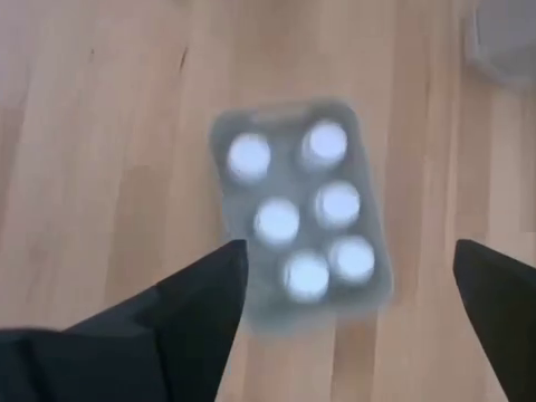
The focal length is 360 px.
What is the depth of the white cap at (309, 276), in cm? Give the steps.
True size ≈ 4.0 cm
Edge pixels: (283, 276), (328, 276)
Size in pixels = 328 - 283 = 45 px
Distance = focal length · true size / size in pixels = 360 · 4.0 / 45 = 32.0 cm
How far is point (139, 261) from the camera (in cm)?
35.6
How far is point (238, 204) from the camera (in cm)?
38.2
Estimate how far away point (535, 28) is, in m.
0.364
